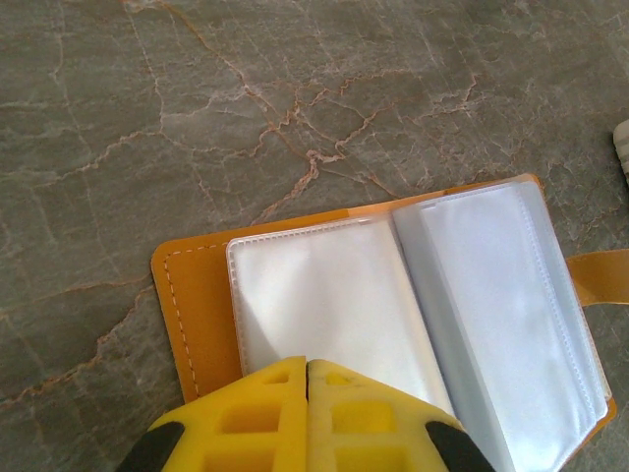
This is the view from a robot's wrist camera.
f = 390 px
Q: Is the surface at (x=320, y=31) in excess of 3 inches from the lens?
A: yes
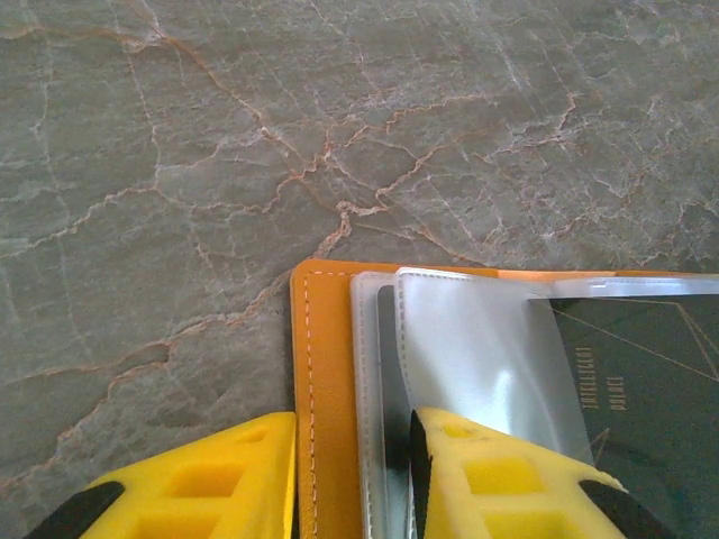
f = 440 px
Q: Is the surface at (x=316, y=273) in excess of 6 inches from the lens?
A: no
